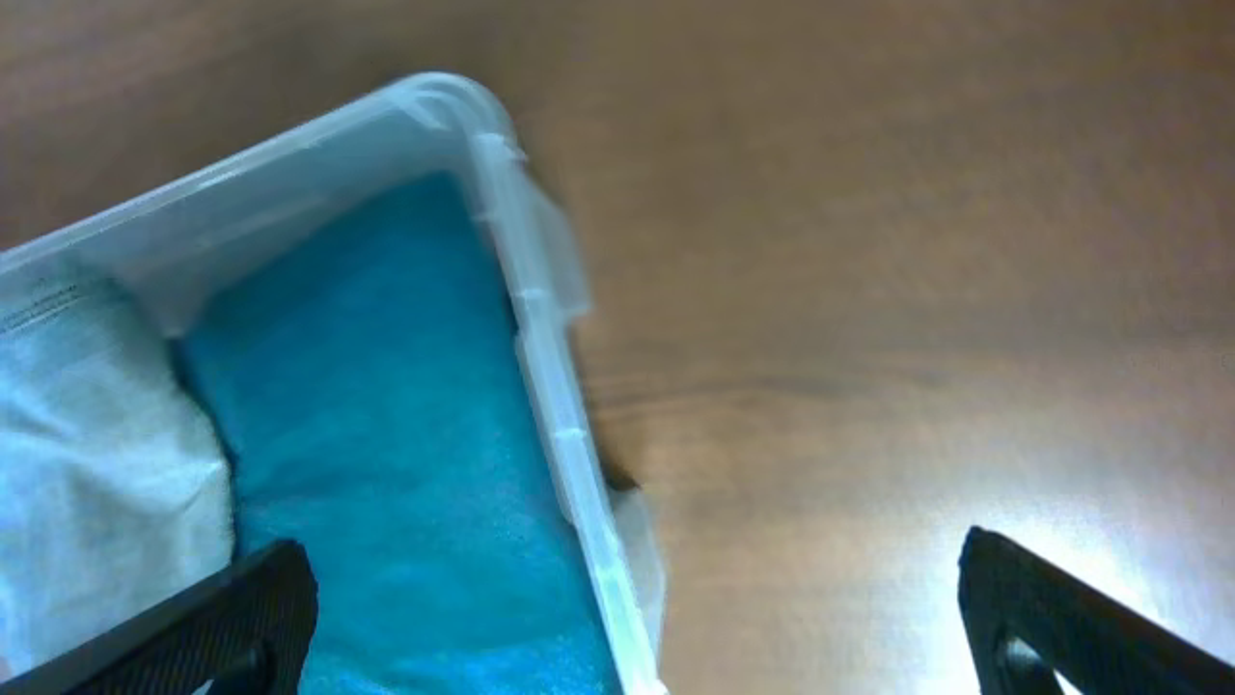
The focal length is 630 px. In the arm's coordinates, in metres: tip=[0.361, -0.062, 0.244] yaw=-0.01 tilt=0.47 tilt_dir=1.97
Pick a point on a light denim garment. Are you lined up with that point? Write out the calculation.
Light denim garment: pixel (112, 464)
Where the gripper would land: (706, 410)
Error right in the image ≈ -0.271 m
Error up in the image ≈ -0.023 m
Image right, in the arm's axes = (cos(yaw), sin(yaw)) = (cos(-0.01), sin(-0.01)) = (1.000, -0.010)
Image up, in the arm's axes = (-sin(yaw), cos(yaw)) = (0.010, 1.000)
Move = error right * image right + error up * image up = -0.271 * (1.000, -0.010) + (-0.023) * (0.010, 1.000) = (-0.271, -0.020) m
Target = tip + move = (0.361, -0.062) + (-0.271, -0.020) = (0.090, -0.082) m
Distance to move = sqrt((-0.271)^2 + (-0.020)^2) = 0.272 m
Lined up (within 0.02 m)? 0.272 >= 0.02, so no
